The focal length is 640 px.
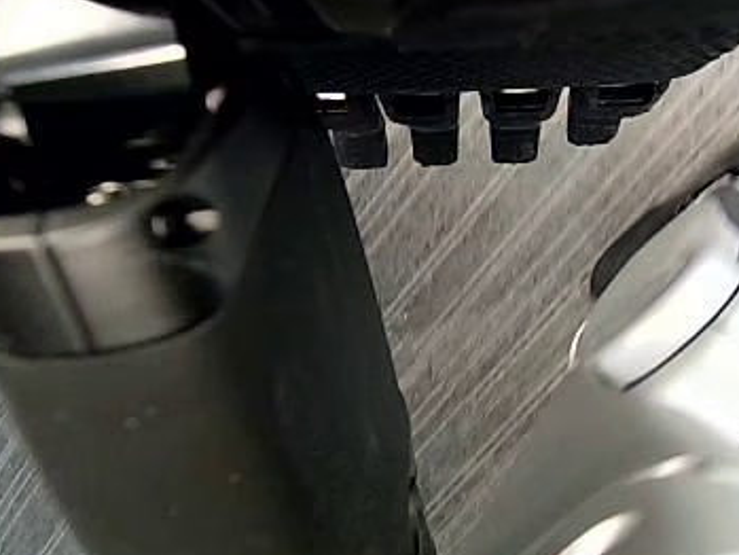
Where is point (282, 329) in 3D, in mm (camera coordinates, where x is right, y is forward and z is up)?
(-7, 56, -4)

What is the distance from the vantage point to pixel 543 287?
0.558 meters

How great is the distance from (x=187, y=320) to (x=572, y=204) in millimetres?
529

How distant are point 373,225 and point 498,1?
1.830 ft

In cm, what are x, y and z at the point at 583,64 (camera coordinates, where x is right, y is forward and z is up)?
(2.6, 7.4, 2.6)

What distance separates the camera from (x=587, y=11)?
0.173 feet

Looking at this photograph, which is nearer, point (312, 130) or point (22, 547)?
point (312, 130)

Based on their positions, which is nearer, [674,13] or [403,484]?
[674,13]

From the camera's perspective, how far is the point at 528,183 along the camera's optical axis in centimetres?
55.0

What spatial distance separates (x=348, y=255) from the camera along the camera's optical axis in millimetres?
70

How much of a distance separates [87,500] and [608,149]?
0.533 meters

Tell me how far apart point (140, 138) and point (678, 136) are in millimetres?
533

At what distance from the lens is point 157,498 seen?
5.7 centimetres

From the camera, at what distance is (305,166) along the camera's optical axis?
6.3 centimetres

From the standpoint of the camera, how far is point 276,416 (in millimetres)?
57

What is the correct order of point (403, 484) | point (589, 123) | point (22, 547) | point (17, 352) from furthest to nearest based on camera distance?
1. point (22, 547)
2. point (589, 123)
3. point (403, 484)
4. point (17, 352)

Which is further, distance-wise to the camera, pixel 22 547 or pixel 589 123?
pixel 22 547

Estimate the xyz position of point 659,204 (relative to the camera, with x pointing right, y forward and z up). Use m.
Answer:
(0.246, 0.514, 0.062)

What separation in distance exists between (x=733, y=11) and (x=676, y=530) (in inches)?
3.10

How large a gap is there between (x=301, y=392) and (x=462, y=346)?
54.4 centimetres

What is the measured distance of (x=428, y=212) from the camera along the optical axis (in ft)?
1.924

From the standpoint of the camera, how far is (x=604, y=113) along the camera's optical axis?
0.106 meters

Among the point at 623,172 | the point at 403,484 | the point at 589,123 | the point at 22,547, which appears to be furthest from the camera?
the point at 22,547
